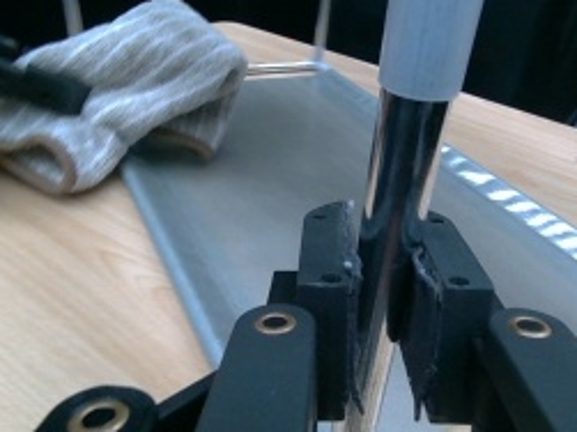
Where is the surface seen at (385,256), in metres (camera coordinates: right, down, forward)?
(0.017, 0.007, 0.088)

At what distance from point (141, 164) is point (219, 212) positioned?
8.6 cm

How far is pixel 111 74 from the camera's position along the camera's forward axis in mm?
343

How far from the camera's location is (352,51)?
5.321 ft

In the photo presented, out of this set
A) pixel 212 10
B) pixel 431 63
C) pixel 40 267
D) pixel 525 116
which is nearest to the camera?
pixel 431 63

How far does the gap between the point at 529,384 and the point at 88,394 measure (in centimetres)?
5.3

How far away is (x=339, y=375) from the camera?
0.260ft

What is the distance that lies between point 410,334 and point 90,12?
4.590 ft

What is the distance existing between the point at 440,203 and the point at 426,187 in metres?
0.298

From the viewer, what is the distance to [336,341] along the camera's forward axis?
0.078 m

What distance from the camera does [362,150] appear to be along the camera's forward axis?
0.433 meters

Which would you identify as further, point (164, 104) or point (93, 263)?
point (164, 104)

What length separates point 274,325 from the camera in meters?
0.074

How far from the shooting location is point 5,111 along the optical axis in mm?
317

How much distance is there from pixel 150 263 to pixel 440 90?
244 mm

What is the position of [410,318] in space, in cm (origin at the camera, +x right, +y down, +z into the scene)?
(2.2, 1.8, 8.8)

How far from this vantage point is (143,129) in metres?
0.344

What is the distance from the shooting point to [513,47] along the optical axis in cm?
154.6

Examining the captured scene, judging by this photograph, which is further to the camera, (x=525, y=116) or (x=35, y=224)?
(x=525, y=116)

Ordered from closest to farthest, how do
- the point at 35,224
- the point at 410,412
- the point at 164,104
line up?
the point at 410,412 < the point at 35,224 < the point at 164,104

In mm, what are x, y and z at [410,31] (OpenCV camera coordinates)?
(18, -27, 73)

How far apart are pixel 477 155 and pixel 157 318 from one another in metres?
0.322

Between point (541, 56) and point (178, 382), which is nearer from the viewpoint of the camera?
point (178, 382)
